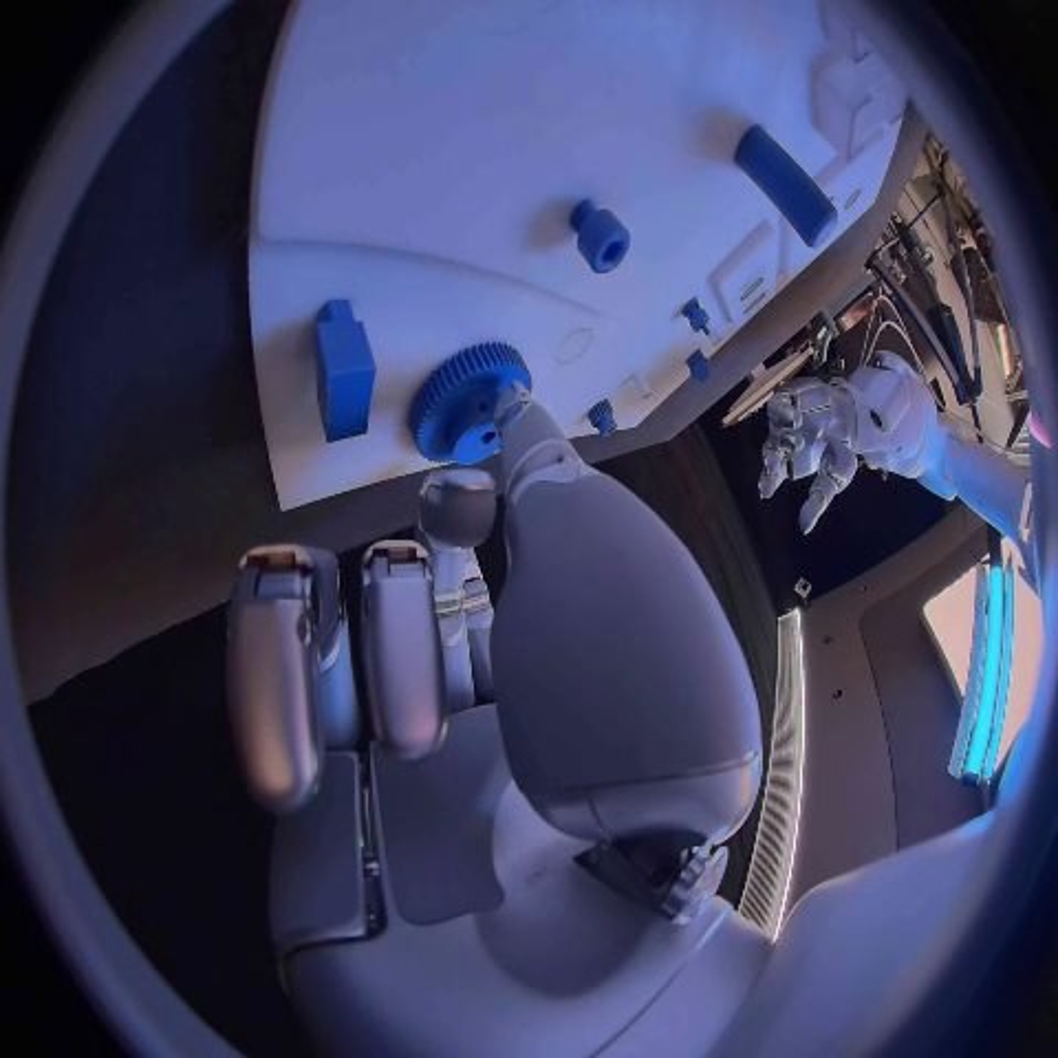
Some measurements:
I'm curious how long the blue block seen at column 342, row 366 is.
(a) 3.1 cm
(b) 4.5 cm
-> a
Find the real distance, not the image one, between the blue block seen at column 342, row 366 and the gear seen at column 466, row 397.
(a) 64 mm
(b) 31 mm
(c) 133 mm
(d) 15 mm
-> a
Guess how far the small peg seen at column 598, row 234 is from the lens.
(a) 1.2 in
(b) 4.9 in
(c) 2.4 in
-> c
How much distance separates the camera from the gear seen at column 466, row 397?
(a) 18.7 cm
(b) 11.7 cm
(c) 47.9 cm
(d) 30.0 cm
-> b
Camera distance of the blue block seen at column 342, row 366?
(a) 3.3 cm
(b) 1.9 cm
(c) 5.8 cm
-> c
